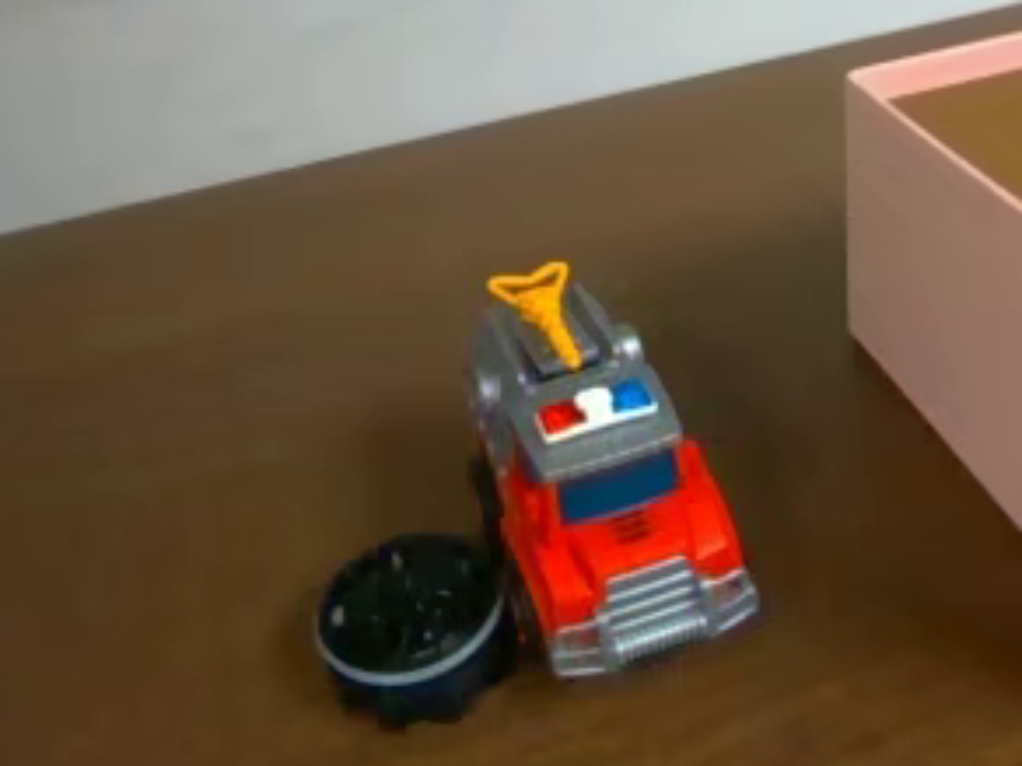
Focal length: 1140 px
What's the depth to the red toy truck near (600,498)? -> ~286 mm
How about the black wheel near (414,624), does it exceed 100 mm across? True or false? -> false
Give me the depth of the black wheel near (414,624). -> ~303 mm
